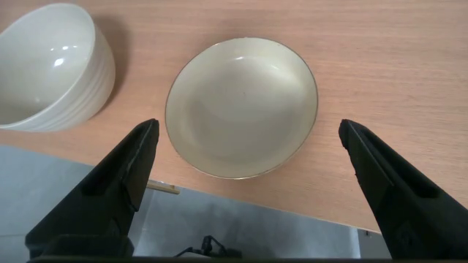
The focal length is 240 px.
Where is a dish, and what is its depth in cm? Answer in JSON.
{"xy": [241, 106], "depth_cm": 23.6}
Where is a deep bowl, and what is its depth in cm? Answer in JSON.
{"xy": [50, 66], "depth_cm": 29.6}
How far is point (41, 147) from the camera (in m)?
0.27
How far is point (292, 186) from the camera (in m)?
0.20
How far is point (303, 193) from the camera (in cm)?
19.2
